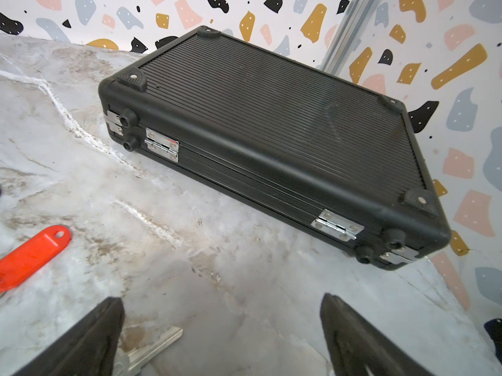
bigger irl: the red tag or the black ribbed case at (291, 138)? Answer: the black ribbed case
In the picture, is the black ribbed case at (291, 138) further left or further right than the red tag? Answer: right
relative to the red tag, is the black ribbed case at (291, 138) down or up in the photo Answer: up
